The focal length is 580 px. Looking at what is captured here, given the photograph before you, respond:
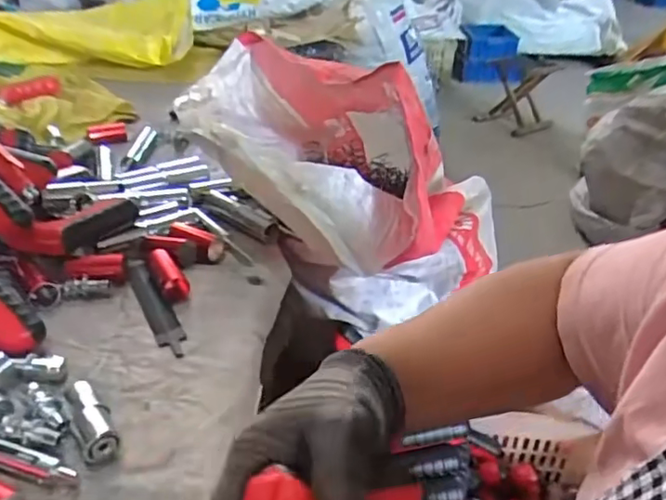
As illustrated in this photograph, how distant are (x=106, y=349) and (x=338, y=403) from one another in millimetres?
338

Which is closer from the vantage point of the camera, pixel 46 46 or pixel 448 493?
pixel 448 493

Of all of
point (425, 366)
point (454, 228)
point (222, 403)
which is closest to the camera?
point (425, 366)

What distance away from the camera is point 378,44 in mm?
2136

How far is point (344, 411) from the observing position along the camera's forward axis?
28.9cm

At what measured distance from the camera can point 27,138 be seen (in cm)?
75.1

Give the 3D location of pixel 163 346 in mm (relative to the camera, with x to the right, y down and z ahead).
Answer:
(-162, 92, 558)

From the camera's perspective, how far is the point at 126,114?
114.6 cm

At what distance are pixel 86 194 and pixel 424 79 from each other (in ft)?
6.24

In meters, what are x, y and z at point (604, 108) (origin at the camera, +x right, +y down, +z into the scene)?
(1.057, -0.552, 2.264)

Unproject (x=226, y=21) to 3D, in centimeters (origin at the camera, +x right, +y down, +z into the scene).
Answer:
(-30.9, -66.0, 168.6)

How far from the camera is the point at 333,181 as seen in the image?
654 mm

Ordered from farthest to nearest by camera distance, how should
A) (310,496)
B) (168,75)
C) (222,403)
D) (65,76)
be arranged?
(168,75) → (65,76) → (222,403) → (310,496)

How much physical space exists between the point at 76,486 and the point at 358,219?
378mm

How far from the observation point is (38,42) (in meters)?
1.39

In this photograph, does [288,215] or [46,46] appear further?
[46,46]

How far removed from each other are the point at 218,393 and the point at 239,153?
0.841ft

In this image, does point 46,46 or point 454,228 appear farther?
point 46,46

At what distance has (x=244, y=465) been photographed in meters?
0.29

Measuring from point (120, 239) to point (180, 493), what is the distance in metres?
0.36

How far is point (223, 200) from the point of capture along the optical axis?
0.79 m

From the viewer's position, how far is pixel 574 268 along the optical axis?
1.323 feet

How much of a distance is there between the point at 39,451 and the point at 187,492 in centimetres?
11.8
